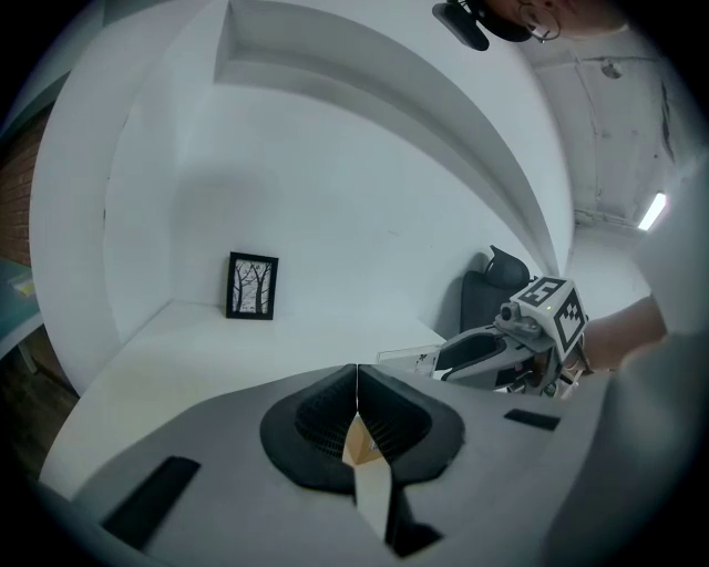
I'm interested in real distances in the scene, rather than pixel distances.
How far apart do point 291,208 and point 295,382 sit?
385 mm

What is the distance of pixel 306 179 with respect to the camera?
13.88 inches

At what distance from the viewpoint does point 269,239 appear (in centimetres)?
36.4

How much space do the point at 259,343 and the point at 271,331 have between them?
0.162ft

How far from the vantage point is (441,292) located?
0.650m

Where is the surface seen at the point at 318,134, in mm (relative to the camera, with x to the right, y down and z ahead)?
(-91, -363, 323)

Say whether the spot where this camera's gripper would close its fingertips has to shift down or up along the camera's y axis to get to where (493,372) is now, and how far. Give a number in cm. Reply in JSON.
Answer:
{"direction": "down", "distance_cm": 3.7}

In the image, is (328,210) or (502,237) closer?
(328,210)

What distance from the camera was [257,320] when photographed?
36.7 cm

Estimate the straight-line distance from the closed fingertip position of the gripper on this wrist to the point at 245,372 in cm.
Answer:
24.0

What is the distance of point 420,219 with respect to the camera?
0.504 metres

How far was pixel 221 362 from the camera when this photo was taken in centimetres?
22.1

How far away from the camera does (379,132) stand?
1.211 feet

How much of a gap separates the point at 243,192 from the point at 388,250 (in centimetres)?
41.2

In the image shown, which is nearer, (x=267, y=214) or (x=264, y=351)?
(x=264, y=351)

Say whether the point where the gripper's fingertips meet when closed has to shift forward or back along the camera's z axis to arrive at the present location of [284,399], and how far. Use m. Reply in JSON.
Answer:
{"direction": "back", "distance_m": 0.051}

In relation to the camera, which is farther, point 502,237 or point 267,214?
point 502,237

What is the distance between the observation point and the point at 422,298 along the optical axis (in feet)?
2.014

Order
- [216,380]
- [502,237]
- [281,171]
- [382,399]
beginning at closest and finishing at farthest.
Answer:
[382,399] < [216,380] < [281,171] < [502,237]

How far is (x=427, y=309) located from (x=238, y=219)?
2.259 feet

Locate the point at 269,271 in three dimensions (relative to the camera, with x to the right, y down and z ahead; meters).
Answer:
(-0.205, -0.027, 0.372)

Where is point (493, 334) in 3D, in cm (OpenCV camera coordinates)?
(17.8, 6.7, 17.6)

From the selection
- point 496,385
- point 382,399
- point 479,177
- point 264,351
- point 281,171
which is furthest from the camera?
point 479,177

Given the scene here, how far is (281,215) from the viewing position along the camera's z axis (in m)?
0.358

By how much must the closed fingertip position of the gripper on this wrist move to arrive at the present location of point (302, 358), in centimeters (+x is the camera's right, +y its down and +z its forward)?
(-11.3, 9.6, 19.8)

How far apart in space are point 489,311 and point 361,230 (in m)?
0.715

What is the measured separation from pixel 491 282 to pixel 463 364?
0.696m
